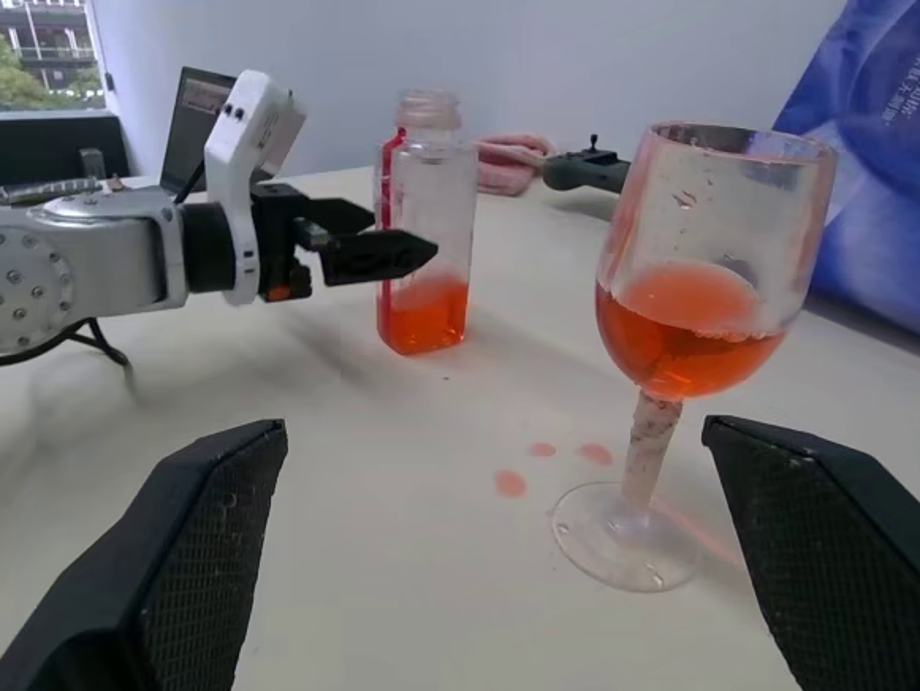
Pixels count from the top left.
- farther one between the bottle and the drink at pixel x=680, y=333: the bottle
- width of the drink at pixel x=680, y=333: 5 cm
